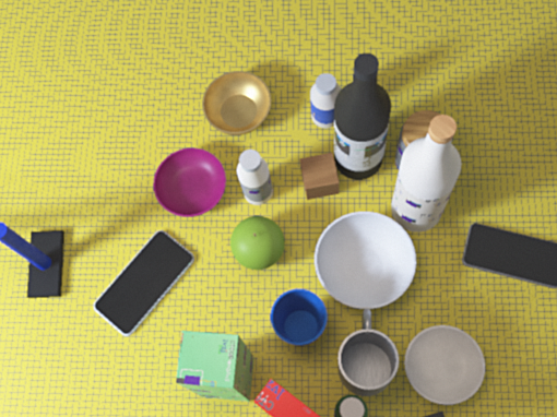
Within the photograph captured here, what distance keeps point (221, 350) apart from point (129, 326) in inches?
10.38

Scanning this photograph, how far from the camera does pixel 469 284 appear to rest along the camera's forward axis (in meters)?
1.16

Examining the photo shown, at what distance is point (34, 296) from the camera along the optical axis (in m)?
1.18

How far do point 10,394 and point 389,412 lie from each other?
0.56 meters

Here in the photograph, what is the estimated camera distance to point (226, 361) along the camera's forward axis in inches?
37.20

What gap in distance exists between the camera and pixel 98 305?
1.18m

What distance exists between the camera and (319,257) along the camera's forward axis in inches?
45.31

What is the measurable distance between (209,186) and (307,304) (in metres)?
0.25

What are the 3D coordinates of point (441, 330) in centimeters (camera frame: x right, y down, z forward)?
(23.2, 17.3, 112.2)

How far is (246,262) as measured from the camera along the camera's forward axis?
1137mm

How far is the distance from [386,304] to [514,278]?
20.1 centimetres

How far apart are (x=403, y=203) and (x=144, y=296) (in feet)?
1.34

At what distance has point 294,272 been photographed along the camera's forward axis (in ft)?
3.88

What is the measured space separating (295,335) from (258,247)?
14.4cm

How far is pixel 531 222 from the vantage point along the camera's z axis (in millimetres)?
1183

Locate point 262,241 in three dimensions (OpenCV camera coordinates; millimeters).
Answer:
(-23, 48, 1125)

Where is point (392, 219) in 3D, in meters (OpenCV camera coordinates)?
(0.166, 0.017, 1.147)

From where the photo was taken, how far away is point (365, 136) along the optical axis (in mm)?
1063
